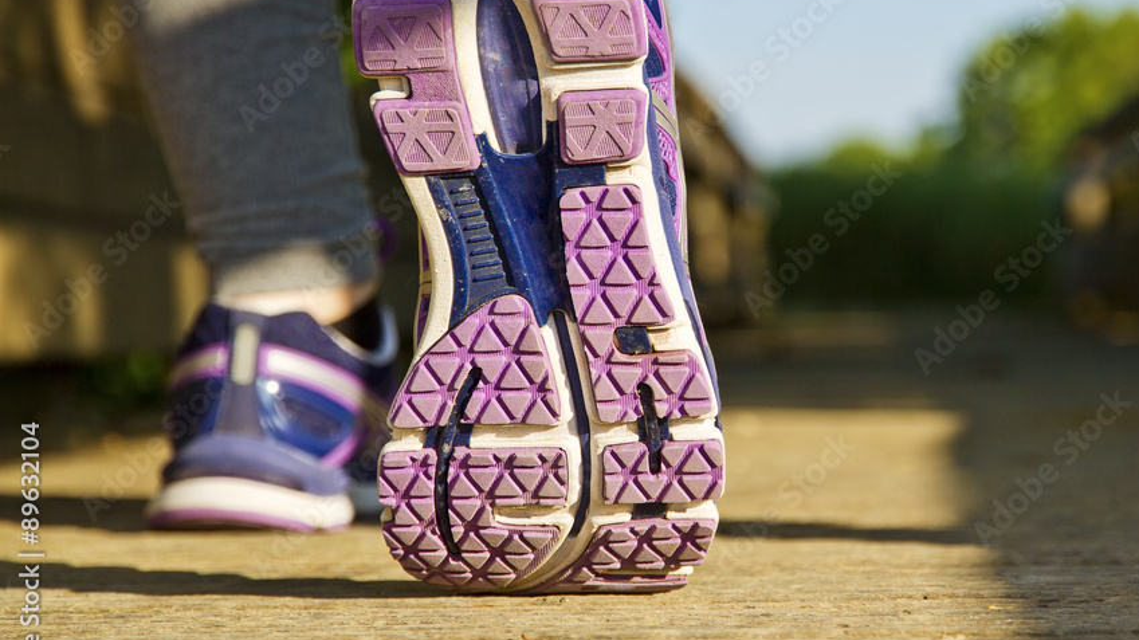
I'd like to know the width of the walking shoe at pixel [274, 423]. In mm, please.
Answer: 109 millimeters
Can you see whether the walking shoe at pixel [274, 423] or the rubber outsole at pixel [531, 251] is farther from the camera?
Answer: The walking shoe
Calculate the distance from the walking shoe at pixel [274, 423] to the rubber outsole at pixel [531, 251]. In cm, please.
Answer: 21.2 centimeters
